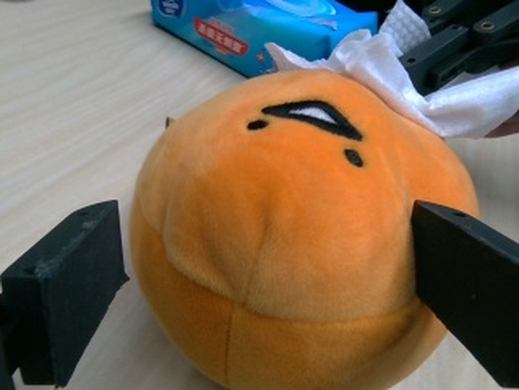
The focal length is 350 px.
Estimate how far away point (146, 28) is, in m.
0.35
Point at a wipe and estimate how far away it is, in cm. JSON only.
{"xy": [463, 111], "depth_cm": 13.4}
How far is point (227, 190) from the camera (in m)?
0.09
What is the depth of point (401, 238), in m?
0.08
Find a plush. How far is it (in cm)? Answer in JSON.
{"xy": [286, 174], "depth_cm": 9.1}
